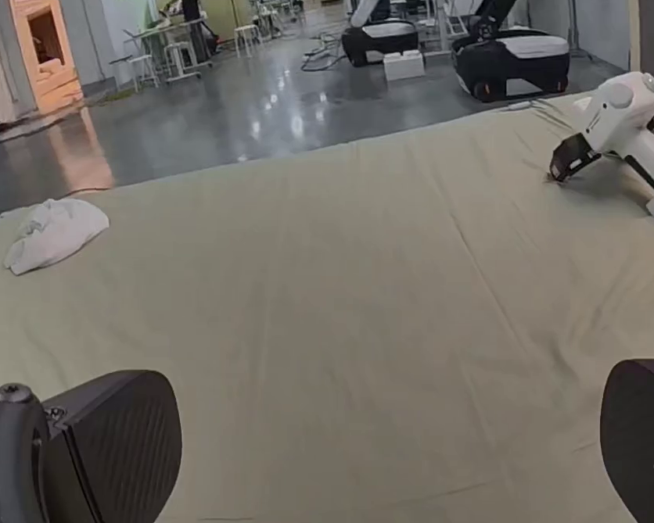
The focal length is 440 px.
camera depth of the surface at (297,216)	29 inches
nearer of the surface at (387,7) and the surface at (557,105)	the surface at (557,105)
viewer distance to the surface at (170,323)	23 inches
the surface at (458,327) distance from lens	18 inches
